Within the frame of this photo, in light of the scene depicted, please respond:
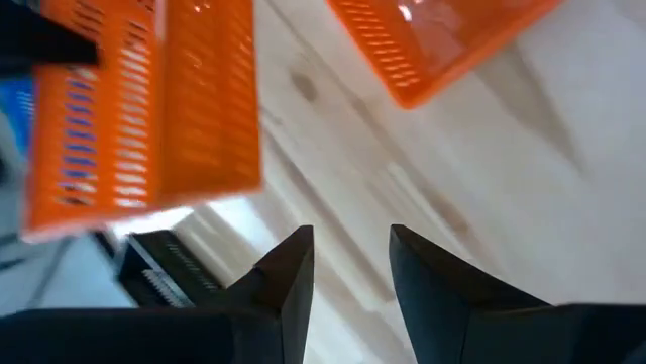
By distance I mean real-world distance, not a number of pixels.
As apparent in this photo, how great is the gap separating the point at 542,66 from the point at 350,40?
0.145 m

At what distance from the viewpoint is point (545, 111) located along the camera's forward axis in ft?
0.753

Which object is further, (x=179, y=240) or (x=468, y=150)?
(x=179, y=240)

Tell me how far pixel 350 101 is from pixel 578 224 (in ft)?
0.672

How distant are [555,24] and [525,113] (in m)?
0.059

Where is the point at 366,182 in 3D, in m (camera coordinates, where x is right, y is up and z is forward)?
(0.039, 0.002, 0.310)

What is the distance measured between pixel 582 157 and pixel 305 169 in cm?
23.0

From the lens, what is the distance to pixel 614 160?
0.734 feet

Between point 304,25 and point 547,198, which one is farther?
point 304,25

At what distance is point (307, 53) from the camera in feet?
0.984

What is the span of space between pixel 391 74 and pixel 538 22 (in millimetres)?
103

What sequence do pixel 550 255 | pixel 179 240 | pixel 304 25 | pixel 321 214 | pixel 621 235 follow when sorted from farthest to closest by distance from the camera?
pixel 179 240, pixel 321 214, pixel 304 25, pixel 550 255, pixel 621 235

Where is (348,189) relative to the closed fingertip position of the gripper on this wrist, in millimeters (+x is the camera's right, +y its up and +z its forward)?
(13, 15, 212)

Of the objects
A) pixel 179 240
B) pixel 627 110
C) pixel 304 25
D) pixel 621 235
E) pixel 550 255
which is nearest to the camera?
pixel 627 110

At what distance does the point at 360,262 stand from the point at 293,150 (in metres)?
0.135

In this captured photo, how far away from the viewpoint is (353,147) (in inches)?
12.02

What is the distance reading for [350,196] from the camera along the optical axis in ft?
1.057

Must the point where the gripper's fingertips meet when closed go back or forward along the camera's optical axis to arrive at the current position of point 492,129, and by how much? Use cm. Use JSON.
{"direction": "forward", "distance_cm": 13.9}

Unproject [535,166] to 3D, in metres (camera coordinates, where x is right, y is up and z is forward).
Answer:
(0.158, 0.014, 0.244)

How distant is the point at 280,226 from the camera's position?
37.6 cm

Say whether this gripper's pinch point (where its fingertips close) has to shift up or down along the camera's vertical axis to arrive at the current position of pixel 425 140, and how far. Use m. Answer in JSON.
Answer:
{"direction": "up", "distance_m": 0.057}

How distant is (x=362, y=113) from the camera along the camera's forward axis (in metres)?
0.292

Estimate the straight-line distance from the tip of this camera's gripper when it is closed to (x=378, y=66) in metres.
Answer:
0.149

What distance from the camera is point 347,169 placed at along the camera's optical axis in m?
0.315

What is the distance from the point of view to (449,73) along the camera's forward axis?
20.5 centimetres

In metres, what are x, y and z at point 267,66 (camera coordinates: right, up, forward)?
(-0.057, 0.117, 0.323)

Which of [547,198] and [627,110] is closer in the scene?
[627,110]
